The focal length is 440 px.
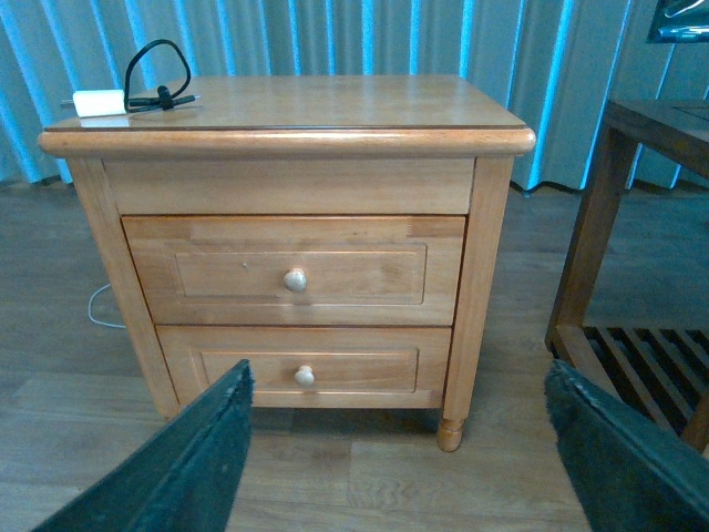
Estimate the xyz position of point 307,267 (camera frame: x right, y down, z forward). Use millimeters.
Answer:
(-54, -4, 496)

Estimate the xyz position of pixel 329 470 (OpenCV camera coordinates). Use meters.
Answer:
(-0.039, 0.300, 0.661)

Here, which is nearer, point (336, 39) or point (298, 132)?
point (298, 132)

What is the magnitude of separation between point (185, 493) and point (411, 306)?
0.46 m

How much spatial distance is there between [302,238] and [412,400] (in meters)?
0.29

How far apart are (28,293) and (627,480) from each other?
134.4 cm

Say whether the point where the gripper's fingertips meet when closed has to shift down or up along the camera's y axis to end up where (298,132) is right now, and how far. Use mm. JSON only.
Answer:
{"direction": "up", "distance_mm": 153}

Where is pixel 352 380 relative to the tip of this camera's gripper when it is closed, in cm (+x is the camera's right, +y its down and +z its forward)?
(-1.1, 12.5, 49.5)

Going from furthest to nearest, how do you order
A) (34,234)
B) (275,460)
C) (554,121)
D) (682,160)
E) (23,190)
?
(23,190) → (554,121) → (34,234) → (275,460) → (682,160)

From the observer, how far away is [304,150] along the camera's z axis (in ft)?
1.37

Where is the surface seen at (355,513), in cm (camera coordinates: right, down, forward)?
(0.0, 33.5, 60.5)

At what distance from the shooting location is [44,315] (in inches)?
40.04

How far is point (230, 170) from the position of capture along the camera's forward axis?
43.7 centimetres

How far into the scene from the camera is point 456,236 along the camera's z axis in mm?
474

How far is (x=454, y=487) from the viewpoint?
63.5 cm

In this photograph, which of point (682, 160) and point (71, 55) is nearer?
point (682, 160)

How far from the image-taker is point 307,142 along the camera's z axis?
0.41m

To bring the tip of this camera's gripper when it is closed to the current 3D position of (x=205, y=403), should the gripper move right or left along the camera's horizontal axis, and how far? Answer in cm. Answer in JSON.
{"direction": "left", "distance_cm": 3.5}

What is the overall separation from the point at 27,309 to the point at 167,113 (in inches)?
33.28

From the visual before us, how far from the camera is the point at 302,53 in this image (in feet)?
4.82

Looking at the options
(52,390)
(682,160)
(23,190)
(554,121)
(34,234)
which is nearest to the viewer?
(682,160)

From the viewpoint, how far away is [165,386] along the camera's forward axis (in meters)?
0.61

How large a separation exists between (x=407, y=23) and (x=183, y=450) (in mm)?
1581

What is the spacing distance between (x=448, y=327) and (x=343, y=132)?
10.56 inches

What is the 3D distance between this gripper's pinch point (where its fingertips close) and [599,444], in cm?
4.3

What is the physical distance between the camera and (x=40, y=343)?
930 millimetres

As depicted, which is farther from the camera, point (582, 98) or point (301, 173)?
point (582, 98)
